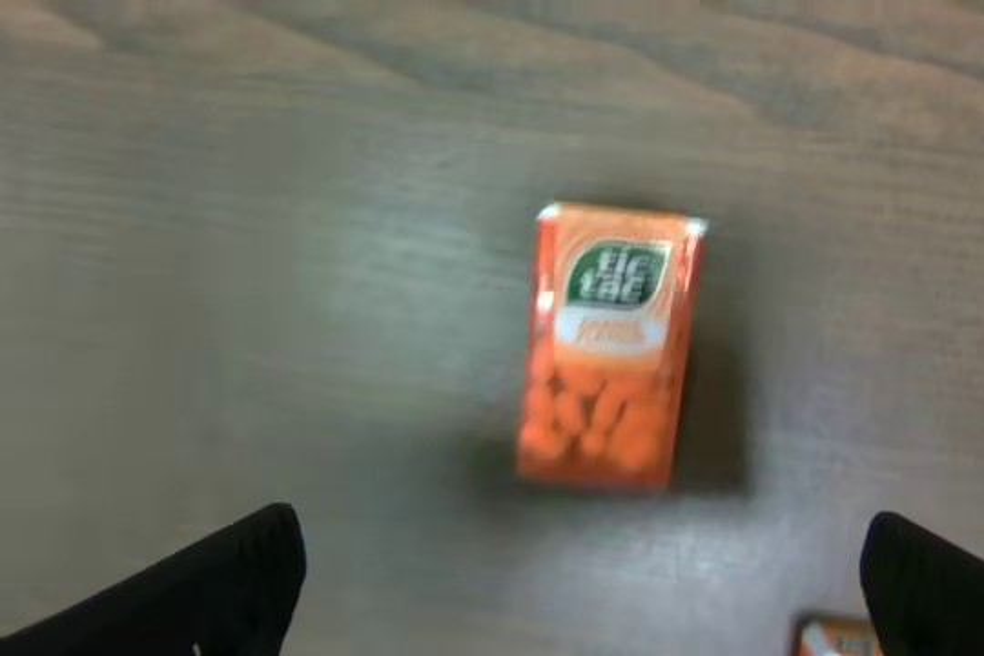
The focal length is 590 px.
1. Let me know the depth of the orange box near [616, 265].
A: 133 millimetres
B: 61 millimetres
A
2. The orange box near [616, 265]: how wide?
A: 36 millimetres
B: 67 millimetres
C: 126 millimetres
A
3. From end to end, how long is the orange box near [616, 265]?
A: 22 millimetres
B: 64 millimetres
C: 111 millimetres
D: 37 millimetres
B
